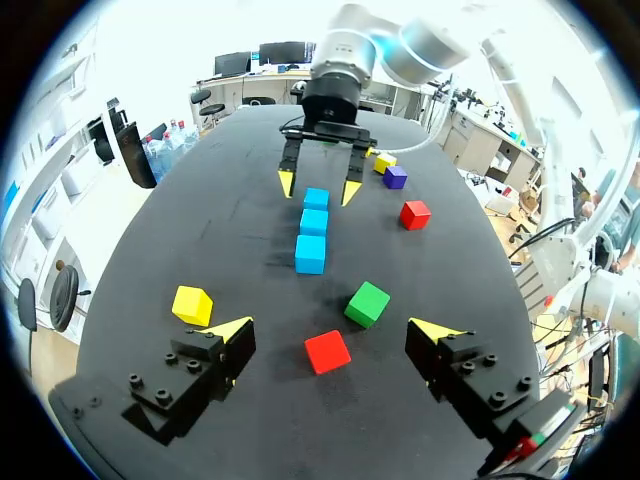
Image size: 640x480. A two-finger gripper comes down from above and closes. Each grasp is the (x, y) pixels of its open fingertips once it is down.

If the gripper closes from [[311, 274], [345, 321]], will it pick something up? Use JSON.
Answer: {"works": false, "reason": "finger_hits_object"}

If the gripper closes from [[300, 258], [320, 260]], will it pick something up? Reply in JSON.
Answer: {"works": false, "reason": "too_narrow"}

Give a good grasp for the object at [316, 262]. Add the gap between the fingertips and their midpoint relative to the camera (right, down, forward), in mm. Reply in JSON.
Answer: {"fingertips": [[287, 257], [332, 261]], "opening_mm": 51, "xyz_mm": [-22, 17, 234]}

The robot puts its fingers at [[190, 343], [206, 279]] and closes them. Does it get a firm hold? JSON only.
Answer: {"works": true}

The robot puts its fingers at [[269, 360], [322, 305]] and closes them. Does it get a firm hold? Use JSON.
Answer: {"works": false, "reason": "misses"}

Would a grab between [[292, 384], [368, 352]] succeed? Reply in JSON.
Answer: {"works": true}

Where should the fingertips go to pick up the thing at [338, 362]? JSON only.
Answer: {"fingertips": [[297, 365], [351, 345]]}

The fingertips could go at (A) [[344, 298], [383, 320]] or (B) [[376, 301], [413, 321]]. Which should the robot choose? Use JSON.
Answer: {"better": "A", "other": "finger_hits_object"}

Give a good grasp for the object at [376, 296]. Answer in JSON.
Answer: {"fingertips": [[342, 295], [386, 322]]}

